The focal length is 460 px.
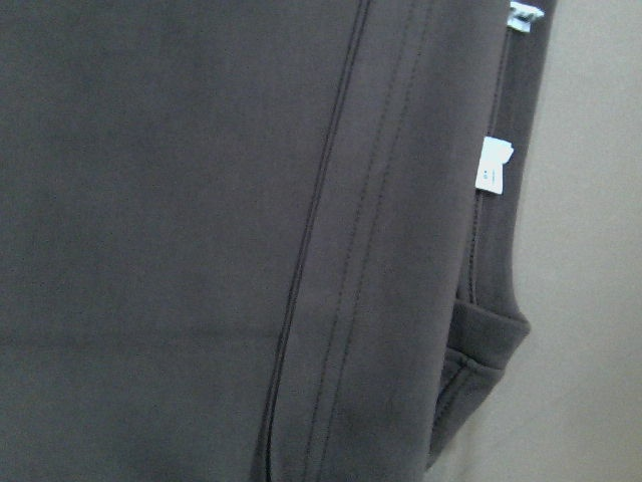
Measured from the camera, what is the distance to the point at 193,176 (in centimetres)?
15.2

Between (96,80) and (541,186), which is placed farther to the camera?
(541,186)

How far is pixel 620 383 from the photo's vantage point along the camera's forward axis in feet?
0.578

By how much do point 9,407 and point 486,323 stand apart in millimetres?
159

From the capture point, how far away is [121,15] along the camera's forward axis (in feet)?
0.485

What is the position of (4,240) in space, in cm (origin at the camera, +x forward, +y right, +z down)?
(14.4, -9.9, 0.0)

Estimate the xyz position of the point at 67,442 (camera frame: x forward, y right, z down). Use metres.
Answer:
(0.148, -0.081, 0.065)

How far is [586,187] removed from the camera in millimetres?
173

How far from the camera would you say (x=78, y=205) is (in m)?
0.147

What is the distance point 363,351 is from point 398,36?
0.358 feet

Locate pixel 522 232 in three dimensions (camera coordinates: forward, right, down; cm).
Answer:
(16.9, 7.3, -0.3)

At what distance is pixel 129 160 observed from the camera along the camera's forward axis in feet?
0.490

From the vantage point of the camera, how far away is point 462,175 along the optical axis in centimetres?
15.8

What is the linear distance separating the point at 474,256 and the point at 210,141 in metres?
0.100

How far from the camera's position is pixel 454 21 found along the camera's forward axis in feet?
0.521

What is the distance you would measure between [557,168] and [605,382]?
83mm

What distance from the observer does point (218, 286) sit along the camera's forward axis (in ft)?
0.504

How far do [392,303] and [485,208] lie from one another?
1.88 inches

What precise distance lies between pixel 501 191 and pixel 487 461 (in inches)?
3.87

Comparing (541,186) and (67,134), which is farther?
(541,186)
